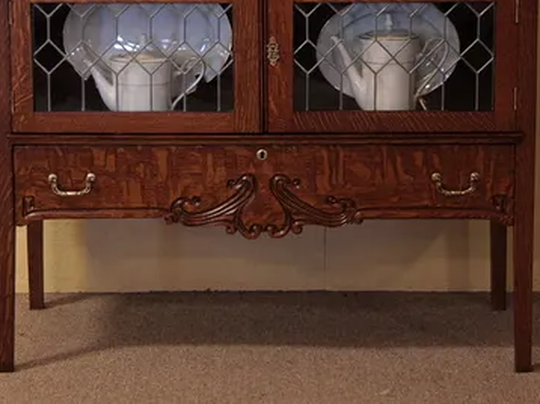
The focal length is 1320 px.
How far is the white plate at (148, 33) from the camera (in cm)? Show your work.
Opposite edges: (63, 38), (232, 43)
True size ≈ 34.5 cm
Size in the image = √((232 − 63)² + (43 − 38)²) = 169 px
Depth = focal length × true size / size in the image = 1320 × 34.5 / 169 = 269.5 cm
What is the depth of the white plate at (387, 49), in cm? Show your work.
Opposite edges: (316, 56), (460, 56)
True size ≈ 29.6 cm
Size in the image = 460 − 316 = 144 px
Depth = focal length × true size / size in the image = 1320 × 29.6 / 144 = 271.3 cm
